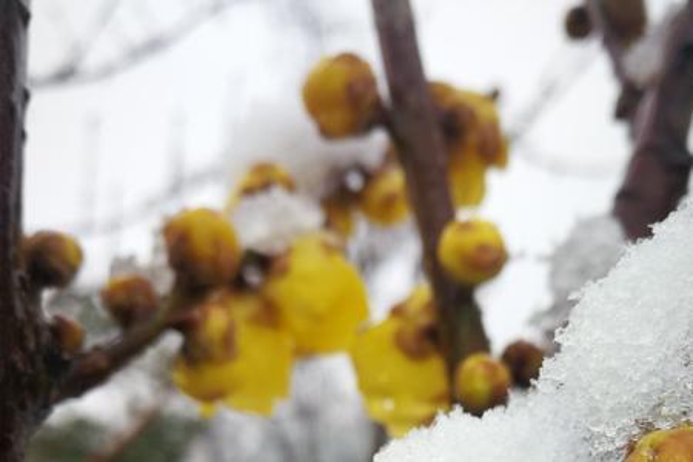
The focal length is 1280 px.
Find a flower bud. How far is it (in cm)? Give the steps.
Pixel: (318, 294)
Opposite edges: (297, 237), (338, 350)
Size in the image = √((338 − 297)² + (350 − 237)²) = 120 px
Real size ≈ 1.7 cm
Depth = focal length × real size / size in the image = 1280 × 1.7 / 120 = 18.1 cm
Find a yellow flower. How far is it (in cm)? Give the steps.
Pixel: (402, 367)
Opposite edges: (399, 435), (418, 288)
Size in the image = √((418 − 399)² + (435 − 288)²) = 148 px
Real size ≈ 1.9 cm
Depth = focal length × real size / size in the image = 1280 × 1.9 / 148 = 16.4 cm
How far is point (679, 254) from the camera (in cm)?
9.5
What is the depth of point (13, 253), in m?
0.126
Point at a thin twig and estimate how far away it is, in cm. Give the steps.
Pixel: (120, 350)
Opposite edges: (51, 399), (196, 294)
Size in the image = √((196 − 51)² + (399 − 294)²) = 179 px
Real size ≈ 2.1 cm
Depth = focal length × real size / size in the image = 1280 × 2.1 / 179 = 15.0 cm
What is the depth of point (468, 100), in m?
0.183
